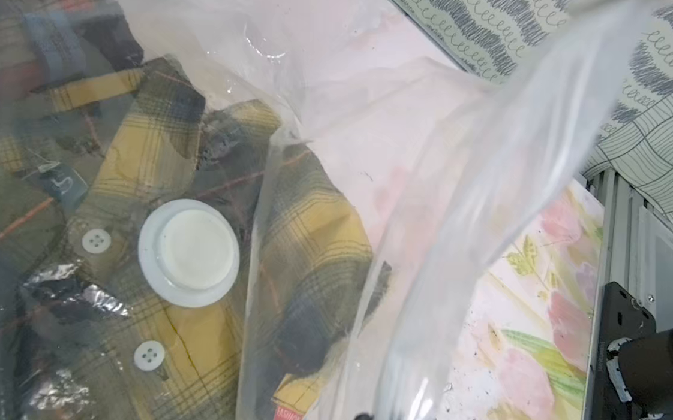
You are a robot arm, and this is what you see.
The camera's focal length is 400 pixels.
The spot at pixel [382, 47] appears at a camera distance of 45.6 cm.
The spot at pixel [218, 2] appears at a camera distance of 38.1 cm.
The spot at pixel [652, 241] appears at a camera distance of 51.1 cm.
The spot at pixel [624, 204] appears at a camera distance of 53.1 cm.
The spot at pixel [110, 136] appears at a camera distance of 22.5 cm.
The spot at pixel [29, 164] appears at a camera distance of 20.4 cm.
